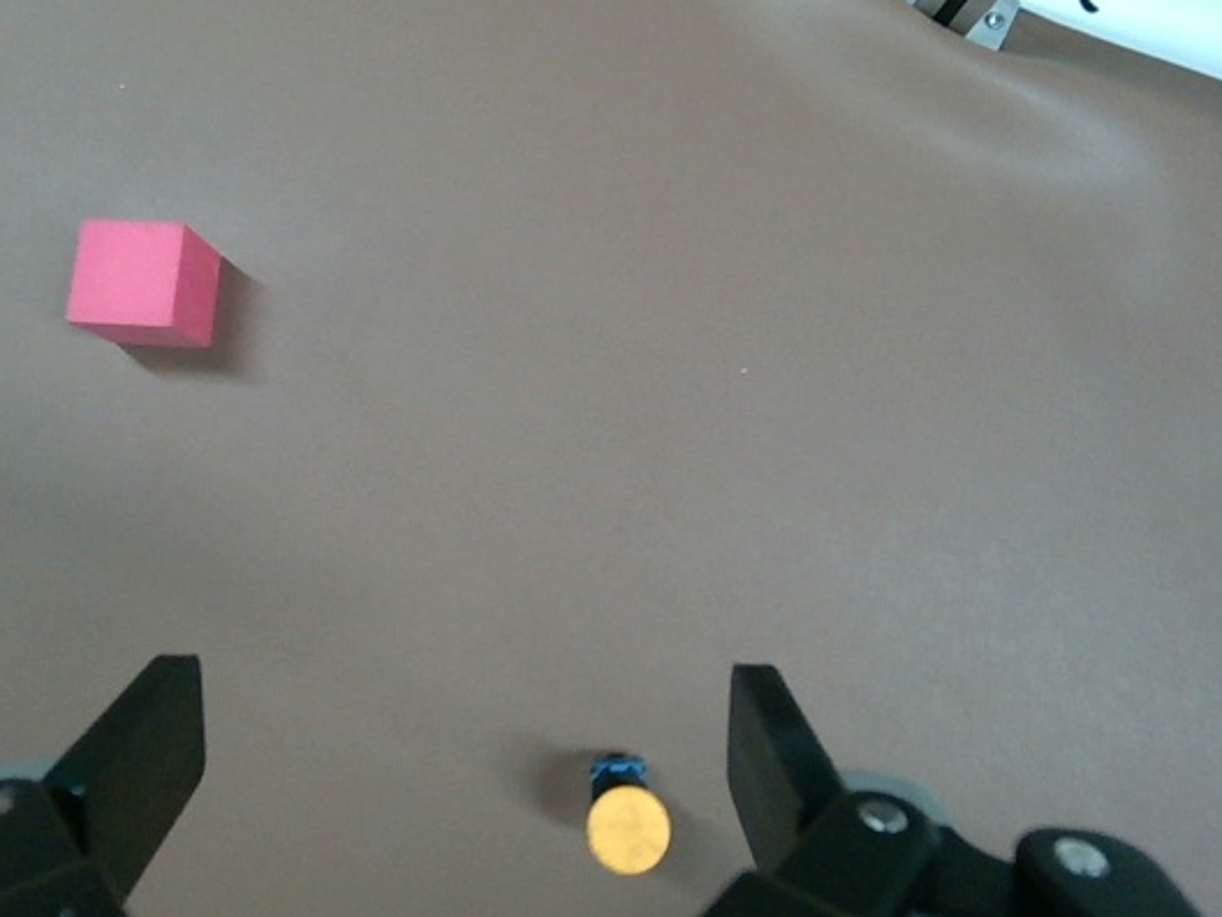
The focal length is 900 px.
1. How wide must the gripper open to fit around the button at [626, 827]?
about 3.7 cm
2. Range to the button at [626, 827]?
about 41.7 cm
